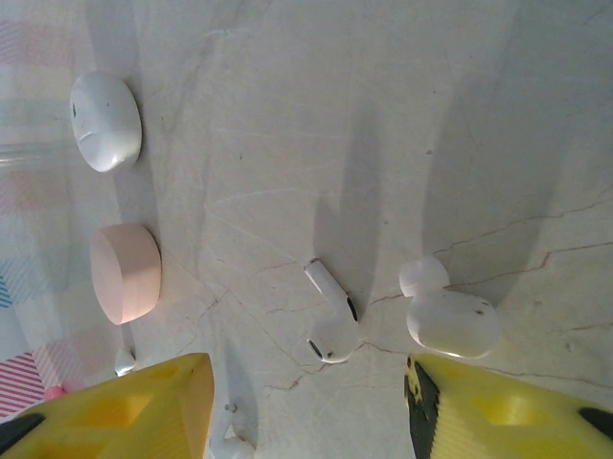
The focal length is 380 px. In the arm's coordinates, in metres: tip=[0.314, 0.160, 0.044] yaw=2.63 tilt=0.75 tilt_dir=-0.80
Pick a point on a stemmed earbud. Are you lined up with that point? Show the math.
Stemmed earbud: pixel (329, 320)
Where the gripper would land if it went straight down: (379, 322)
Offset right in the image ≈ -0.014 m
Offset up in the image ≈ -0.002 m
Image right, in the arm's axes = (cos(yaw), sin(yaw)) = (cos(2.63), sin(2.63)) = (-0.872, 0.490)
Image up, in the arm's axes = (-sin(yaw), cos(yaw)) = (-0.490, -0.872)
Move = offset right · image right + offset up · image up = -0.014 · (-0.872, 0.490) + (-0.002) · (-0.490, -0.872) = (0.013, -0.005) m
Target = tip + move = (0.314, 0.160) + (0.013, -0.005) = (0.327, 0.155) m
Distance to move = √(0.013² + (-0.005)²) = 0.014 m
Lined up (within 0.02 m)? 0.014 < 0.02, so yes
